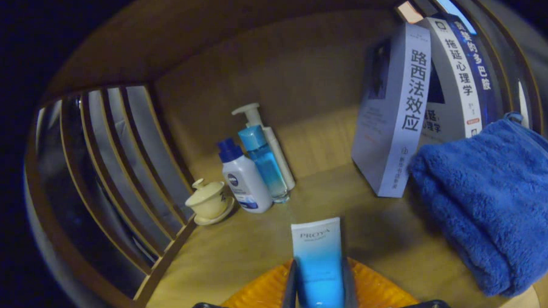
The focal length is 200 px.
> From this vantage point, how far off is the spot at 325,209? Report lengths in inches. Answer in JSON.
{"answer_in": 9.5}
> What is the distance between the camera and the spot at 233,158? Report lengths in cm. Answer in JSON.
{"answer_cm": 28.8}
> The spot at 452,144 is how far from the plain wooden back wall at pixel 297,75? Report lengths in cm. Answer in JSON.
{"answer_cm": 26.9}
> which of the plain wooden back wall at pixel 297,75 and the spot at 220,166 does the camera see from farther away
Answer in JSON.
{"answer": "spot at 220,166"}
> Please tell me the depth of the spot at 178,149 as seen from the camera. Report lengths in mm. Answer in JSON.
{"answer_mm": 387}
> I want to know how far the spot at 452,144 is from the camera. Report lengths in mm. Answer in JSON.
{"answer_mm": 130}
